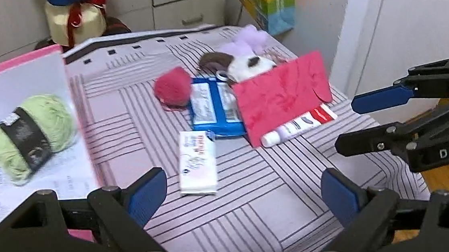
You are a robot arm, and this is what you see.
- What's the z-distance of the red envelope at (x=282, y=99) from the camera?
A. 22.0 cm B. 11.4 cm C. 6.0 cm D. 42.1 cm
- D. 42.1 cm
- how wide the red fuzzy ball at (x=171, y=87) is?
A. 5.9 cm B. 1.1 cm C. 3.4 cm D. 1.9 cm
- A. 5.9 cm
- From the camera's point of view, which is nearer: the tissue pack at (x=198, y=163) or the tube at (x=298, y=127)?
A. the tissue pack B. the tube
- A. the tissue pack
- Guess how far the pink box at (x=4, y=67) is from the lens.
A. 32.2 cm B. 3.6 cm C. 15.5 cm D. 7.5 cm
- A. 32.2 cm
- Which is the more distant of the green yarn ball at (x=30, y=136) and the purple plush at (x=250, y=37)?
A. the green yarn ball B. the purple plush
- B. the purple plush
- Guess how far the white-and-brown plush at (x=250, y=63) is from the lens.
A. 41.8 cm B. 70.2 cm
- A. 41.8 cm
